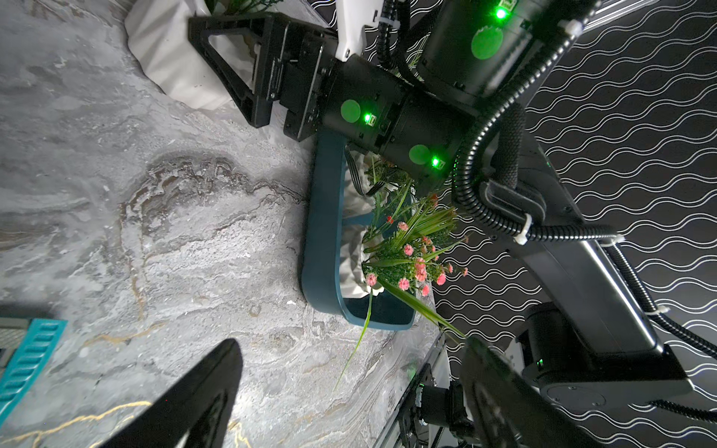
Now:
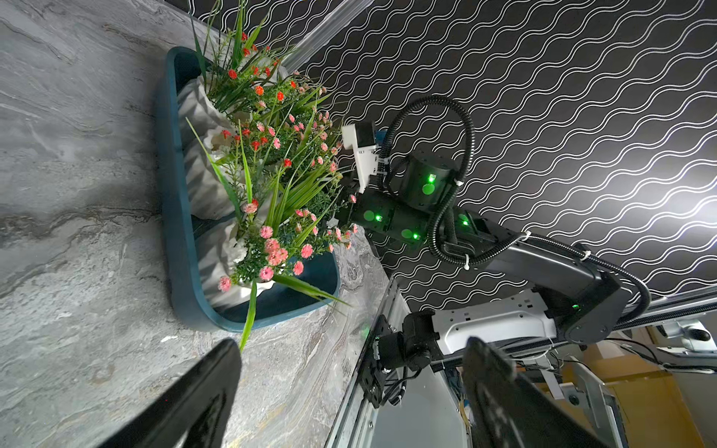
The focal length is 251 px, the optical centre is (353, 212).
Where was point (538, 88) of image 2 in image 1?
[674, 195]
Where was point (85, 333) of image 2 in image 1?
[253, 274]
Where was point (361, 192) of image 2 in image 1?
moved
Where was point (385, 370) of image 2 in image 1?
[423, 421]
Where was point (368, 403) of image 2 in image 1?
[401, 445]
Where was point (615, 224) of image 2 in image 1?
out of view
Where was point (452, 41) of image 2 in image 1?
[579, 122]
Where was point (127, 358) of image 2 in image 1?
[268, 306]
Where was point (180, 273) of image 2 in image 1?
[322, 254]
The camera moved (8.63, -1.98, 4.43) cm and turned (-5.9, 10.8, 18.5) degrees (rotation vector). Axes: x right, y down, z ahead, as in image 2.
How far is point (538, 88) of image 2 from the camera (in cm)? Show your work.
Match in image 1: (674, 195)
Lens distortion: small, but non-square pixels can throw off triangulation
Estimated depth ≈ 59.2 cm
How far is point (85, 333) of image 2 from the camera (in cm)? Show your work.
Match in image 1: (253, 274)
Lens distortion: small
Without the rotation = (253, 274) rotated by (5.9, -10.8, -18.5) degrees = (221, 290)
Disparity in x = 221 - 85 = 136 px
Pixels from centre = 221 - 353 = -132 px
Depth = (focal length × move right - pixels from centre × move ahead) / disparity = (251 × 8.63 - (-132) × 4.43) / 136 = (2166.13 - (-584.76)) / 136 = 2750.89 / 136 = 20.2 cm
